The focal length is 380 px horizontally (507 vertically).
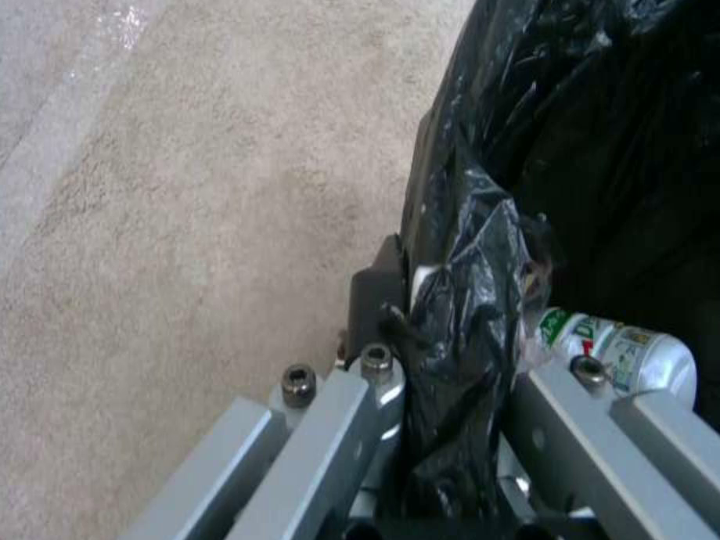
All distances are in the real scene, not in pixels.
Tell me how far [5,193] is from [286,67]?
270mm

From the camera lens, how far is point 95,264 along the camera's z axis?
1.074ft

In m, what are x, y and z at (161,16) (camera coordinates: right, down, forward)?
(-0.214, -0.205, 0.409)

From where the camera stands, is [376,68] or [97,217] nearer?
[97,217]

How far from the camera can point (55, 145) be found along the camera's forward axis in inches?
13.86

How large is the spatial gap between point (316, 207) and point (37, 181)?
250mm

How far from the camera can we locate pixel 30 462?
0.28m

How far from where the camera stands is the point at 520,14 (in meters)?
0.13

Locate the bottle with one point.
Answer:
(621, 353)

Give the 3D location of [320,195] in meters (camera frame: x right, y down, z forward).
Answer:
(-0.039, -0.055, 0.376)

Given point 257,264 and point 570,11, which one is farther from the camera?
point 257,264

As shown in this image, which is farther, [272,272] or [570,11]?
[272,272]

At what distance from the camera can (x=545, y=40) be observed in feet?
0.49

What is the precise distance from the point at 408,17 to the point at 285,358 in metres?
0.34

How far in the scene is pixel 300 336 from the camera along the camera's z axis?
33.8cm

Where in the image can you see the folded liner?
(597, 141)

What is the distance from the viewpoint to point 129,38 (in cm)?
39.5

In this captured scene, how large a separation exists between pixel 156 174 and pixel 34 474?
8.00 inches

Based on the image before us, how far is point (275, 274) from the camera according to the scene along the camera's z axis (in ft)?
1.14
